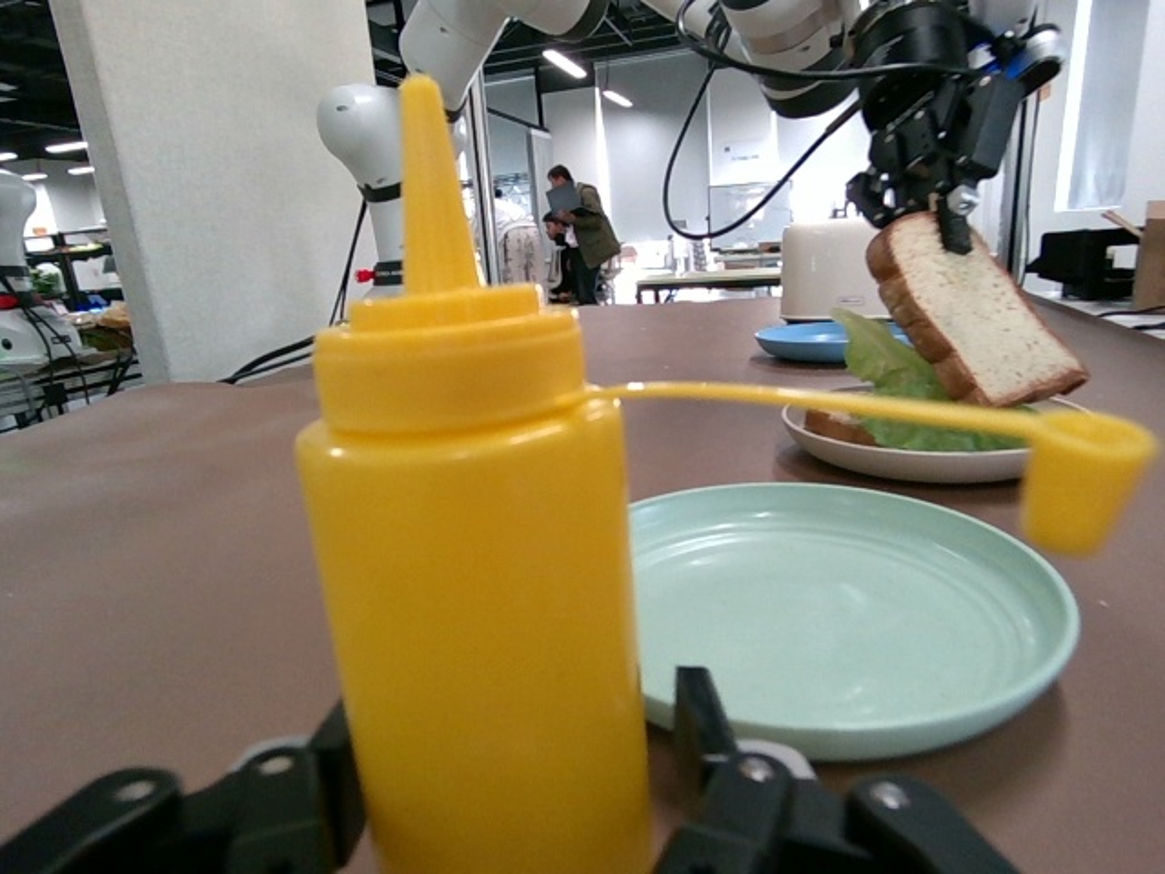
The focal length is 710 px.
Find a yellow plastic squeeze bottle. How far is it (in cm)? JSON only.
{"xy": [466, 490], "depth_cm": 8.6}
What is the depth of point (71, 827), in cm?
9.8
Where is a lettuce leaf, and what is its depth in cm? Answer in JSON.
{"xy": [880, 359], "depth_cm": 47.3}
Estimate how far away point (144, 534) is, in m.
0.435
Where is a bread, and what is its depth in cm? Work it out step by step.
Pixel: (960, 308)
Opposite edges: (891, 225), (1032, 401)
Size in the image = sqrt((1032 - 891)**2 + (401 - 225)**2) = 226 px
Physical size ~ 13.8 cm
Distance = focal length * physical size / size in the image = 710 * 13.8 / 226 = 43.4 cm
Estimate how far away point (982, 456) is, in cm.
39.5
